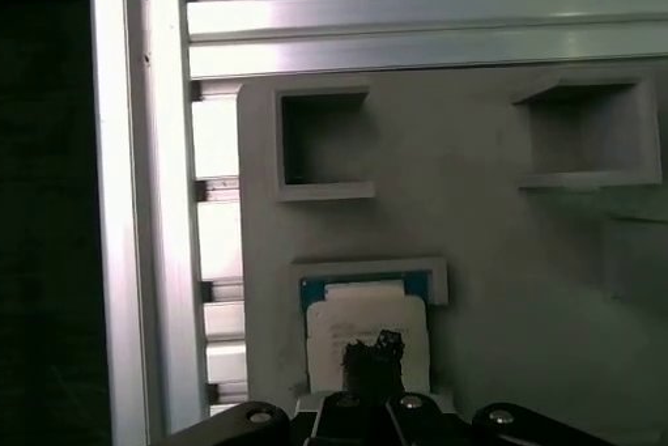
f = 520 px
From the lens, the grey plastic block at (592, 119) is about 19.5 cm away.
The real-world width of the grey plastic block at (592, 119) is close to 4.7 cm.
